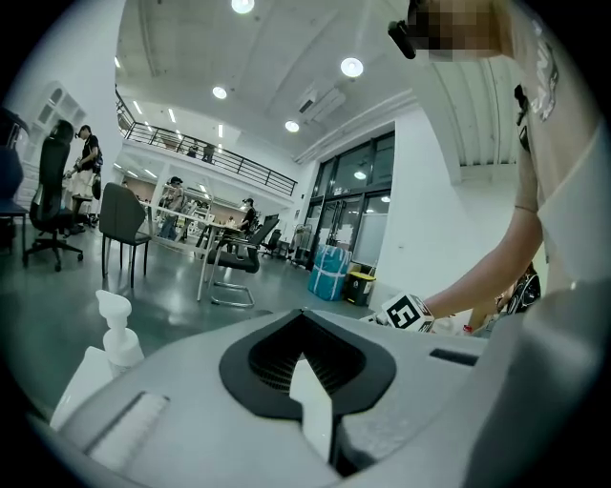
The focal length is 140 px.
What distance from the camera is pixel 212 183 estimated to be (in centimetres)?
539.9

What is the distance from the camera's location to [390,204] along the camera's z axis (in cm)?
267.5

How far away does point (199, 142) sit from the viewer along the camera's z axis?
4.560 meters

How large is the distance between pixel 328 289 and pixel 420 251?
170.7 cm

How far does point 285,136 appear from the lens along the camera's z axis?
566.8 centimetres

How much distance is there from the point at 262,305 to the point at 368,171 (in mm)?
4288

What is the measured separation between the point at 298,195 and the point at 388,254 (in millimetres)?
4746

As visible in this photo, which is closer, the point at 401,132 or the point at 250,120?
the point at 401,132

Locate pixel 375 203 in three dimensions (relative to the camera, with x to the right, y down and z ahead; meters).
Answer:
(1.912, -0.965, 3.478)

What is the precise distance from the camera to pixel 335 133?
4323 mm

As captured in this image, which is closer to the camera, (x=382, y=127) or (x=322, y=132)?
(x=382, y=127)

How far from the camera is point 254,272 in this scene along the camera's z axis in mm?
1389

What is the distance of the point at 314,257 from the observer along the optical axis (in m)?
5.006

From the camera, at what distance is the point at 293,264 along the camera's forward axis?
5.277m

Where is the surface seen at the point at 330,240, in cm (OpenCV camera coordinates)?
(88.1, 1.2, 443.8)

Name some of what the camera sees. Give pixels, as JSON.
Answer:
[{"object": "white pump bottle", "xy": [115, 328]}]

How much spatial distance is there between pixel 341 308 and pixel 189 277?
7.398ft

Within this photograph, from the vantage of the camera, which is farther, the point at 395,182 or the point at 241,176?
the point at 241,176
